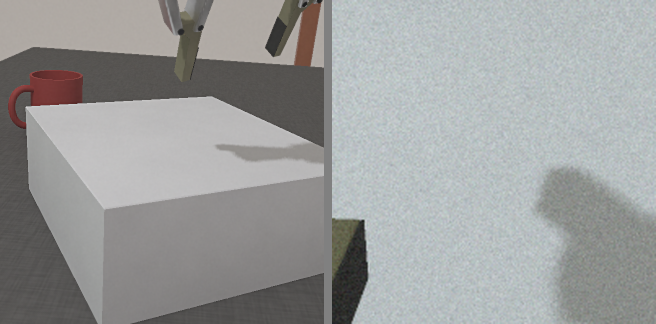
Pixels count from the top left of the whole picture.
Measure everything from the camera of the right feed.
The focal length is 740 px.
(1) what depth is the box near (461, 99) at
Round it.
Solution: It's roughly 8 in from the lens.
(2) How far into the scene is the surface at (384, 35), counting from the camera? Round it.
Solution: Around 8 in.
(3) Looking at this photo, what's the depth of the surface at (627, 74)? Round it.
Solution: Its depth is about 9 in.
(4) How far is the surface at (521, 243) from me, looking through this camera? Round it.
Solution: Roughly 8 in from the viewpoint.
